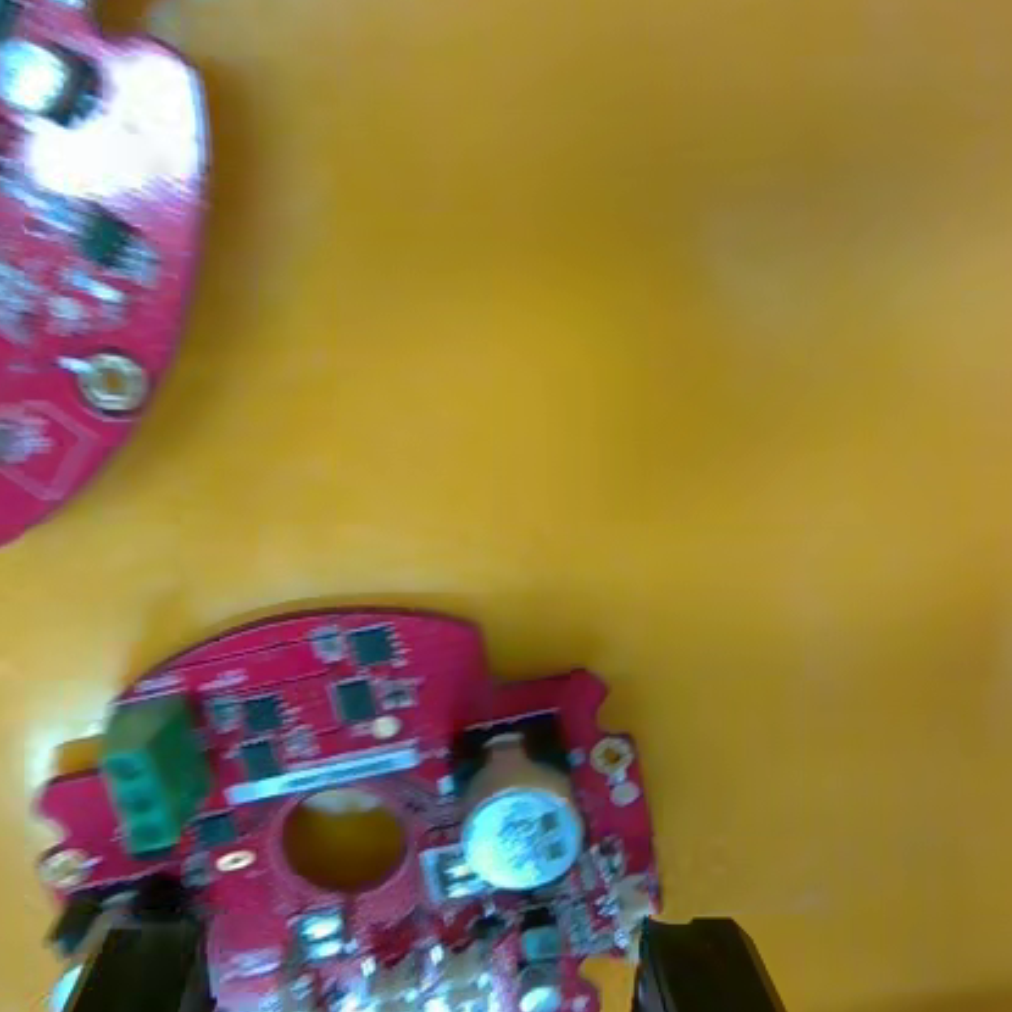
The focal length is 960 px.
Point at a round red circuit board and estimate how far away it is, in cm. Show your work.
Position in the image: (359, 840)
Edges: (59, 895), (648, 825)
Apparent size = √((648 - 59)² + (895 - 825)²) = 593 px
True size ≈ 9.2 cm
Distance = focal length · true size / apparent size = 960 · 9.2 / 593 = 14.9 cm
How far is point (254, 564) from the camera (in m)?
0.131
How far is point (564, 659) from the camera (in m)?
0.141
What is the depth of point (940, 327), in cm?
12.3
